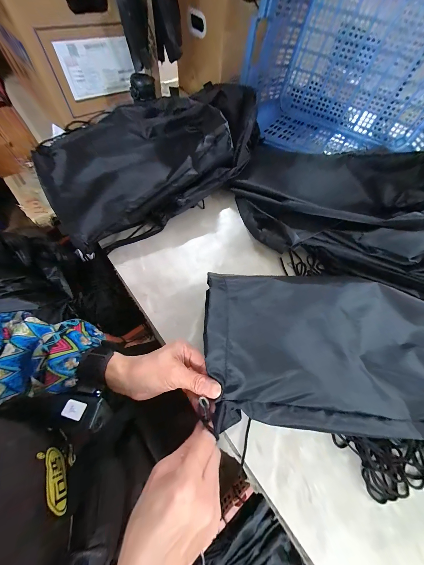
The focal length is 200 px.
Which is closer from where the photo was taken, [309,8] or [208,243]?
[208,243]

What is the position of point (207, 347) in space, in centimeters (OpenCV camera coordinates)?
(-0.5, 7.7, 23.4)

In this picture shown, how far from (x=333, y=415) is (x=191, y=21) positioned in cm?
105.8

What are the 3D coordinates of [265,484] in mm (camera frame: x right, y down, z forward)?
(75, 279, 275)

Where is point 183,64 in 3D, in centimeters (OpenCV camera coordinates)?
(-10.2, -79.1, 72.4)

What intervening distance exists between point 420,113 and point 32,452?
124.8cm

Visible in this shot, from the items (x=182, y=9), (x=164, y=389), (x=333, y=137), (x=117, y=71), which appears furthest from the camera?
(x=333, y=137)

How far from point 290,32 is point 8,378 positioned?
1.067 metres

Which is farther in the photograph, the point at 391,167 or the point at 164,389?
the point at 391,167

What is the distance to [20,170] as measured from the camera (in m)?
0.956

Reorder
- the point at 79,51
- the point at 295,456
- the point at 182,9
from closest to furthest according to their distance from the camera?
the point at 295,456 → the point at 79,51 → the point at 182,9

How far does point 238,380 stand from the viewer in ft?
0.743

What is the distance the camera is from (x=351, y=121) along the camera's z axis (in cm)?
71.5

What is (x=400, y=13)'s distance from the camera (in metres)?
0.540

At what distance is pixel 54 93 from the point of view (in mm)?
597

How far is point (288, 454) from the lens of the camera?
0.291 m

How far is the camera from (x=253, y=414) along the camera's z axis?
8.89 inches

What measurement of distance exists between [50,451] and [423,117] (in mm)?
1190

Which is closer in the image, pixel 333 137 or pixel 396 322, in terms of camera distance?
pixel 396 322

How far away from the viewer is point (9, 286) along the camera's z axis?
0.656 m

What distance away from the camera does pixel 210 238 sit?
467 millimetres

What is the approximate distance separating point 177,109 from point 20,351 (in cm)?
58.9

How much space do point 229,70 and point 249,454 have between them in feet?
3.712
